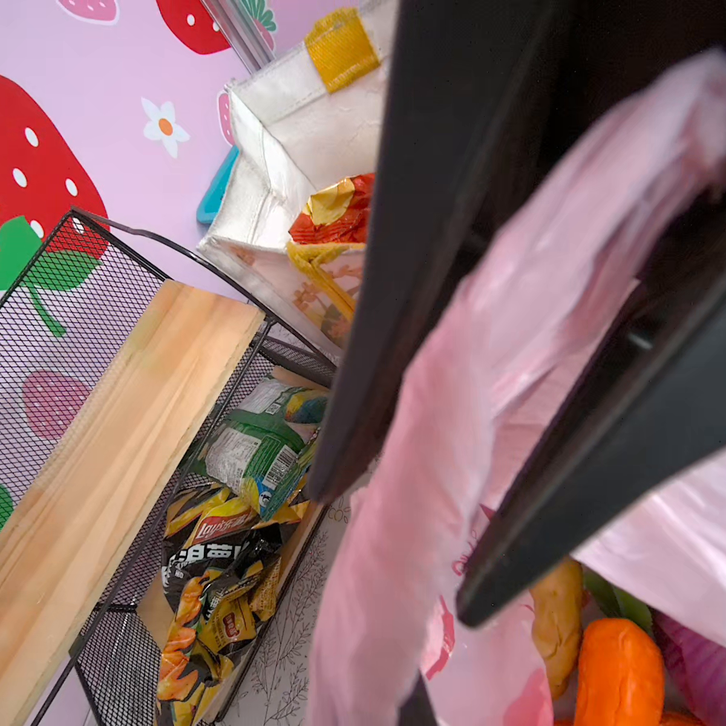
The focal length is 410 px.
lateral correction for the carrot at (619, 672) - Right.
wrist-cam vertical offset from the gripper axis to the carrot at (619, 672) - Down: 0.141 m.
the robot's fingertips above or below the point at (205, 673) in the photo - Above.
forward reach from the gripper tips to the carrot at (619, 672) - 0.066 m.
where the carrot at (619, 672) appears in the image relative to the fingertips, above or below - Below.
